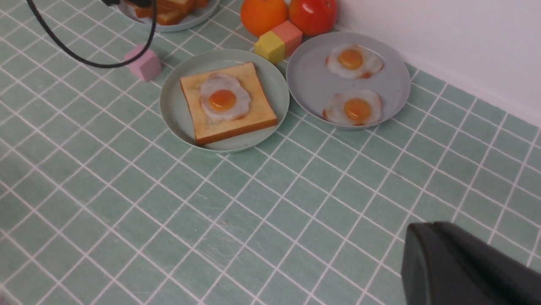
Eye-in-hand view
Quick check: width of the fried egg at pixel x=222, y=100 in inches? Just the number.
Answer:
2.8
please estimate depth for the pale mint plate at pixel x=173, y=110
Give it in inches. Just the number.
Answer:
22.6
